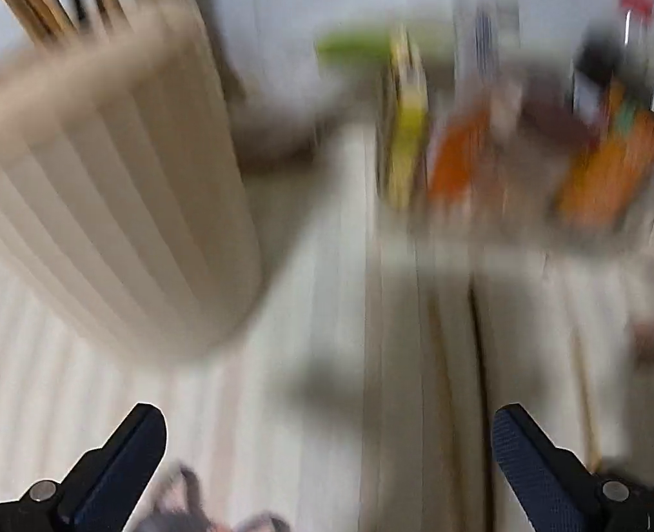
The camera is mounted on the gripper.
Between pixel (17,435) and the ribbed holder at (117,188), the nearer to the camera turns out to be the ribbed holder at (117,188).
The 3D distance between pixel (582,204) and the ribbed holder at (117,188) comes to 12.1 inches.
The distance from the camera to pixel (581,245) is 11.3 inches.
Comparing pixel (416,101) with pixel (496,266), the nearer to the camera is pixel (416,101).
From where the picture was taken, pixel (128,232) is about 5.8 inches away.
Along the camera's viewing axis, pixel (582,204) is 10.3 inches out.
